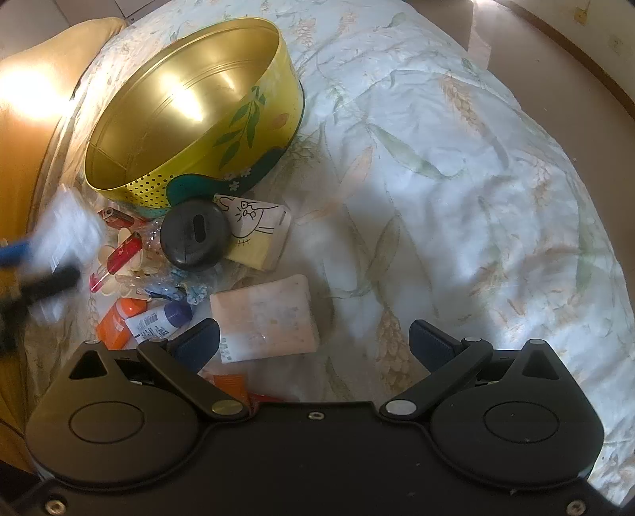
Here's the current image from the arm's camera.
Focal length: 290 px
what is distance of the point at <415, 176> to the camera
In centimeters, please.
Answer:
23.6 centimeters from the camera.
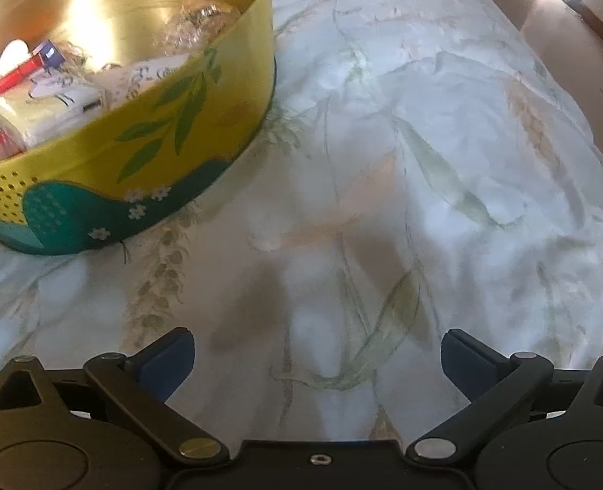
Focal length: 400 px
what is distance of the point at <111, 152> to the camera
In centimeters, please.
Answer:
16.1 centimeters from the camera.
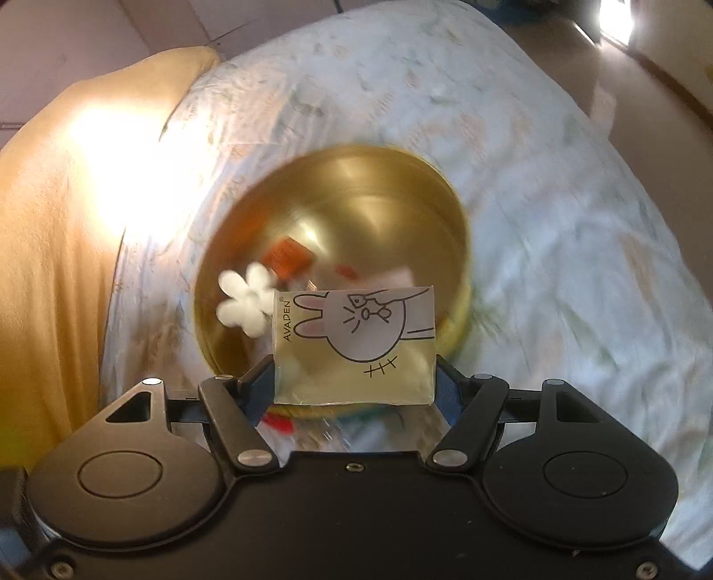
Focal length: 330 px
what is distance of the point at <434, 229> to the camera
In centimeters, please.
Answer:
33.9 centimeters from the camera.
